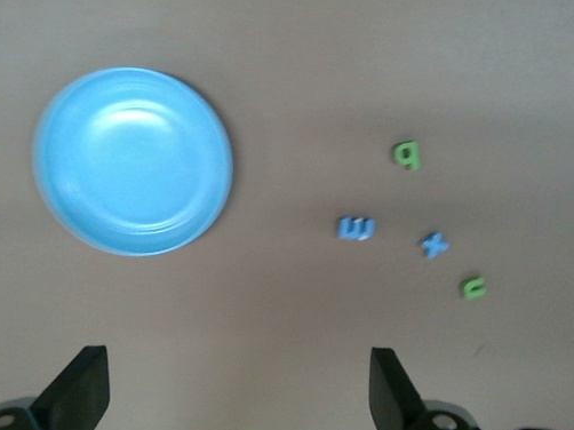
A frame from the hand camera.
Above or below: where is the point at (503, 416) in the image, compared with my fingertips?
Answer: In the image, the point at (503, 416) is below the fingertips.
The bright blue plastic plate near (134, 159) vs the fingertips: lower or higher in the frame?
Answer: In the frame, the bright blue plastic plate near (134, 159) appears higher than the fingertips.
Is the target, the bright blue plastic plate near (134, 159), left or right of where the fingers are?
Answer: With the gripper as reference, the bright blue plastic plate near (134, 159) sits to the left.
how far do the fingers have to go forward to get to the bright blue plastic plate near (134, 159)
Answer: The remaining forward travel before the fingers are even with the bright blue plastic plate near (134, 159) is 0.325 meters.
